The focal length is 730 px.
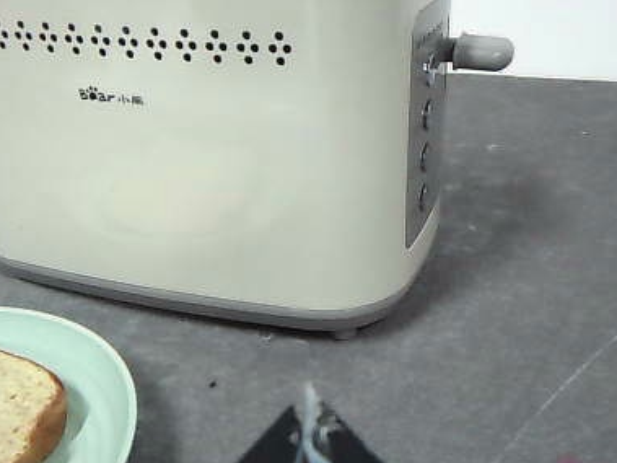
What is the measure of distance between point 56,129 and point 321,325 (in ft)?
0.51

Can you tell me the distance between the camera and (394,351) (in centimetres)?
35.7

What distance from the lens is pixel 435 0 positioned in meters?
0.33

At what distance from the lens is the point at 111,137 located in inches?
13.31

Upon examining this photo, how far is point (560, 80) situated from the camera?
0.72 m

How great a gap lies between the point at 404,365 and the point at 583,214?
199 millimetres

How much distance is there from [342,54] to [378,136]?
0.04 meters

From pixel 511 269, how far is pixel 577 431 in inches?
5.18

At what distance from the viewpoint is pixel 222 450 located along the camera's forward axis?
0.988 ft

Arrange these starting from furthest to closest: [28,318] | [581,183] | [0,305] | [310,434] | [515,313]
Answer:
1. [581,183]
2. [0,305]
3. [515,313]
4. [28,318]
5. [310,434]

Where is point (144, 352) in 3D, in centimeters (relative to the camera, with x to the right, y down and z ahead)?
(-8.2, 6.1, 36.3)

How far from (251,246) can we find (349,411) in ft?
0.29

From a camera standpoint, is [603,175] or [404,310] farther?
[603,175]

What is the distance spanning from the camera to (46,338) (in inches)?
13.41

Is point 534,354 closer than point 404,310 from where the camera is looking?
Yes

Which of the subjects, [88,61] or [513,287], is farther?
[513,287]

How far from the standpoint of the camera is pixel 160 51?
0.31 metres

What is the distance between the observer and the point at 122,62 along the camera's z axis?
0.32 meters

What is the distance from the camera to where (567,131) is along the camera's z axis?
1.982 feet

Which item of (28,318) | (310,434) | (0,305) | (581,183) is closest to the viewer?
(310,434)

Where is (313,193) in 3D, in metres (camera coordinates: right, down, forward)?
(0.002, -0.017, 0.323)

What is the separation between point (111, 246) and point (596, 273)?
0.27 metres

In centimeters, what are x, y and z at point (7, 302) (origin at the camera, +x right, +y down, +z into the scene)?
(-16.7, 3.9, 40.7)
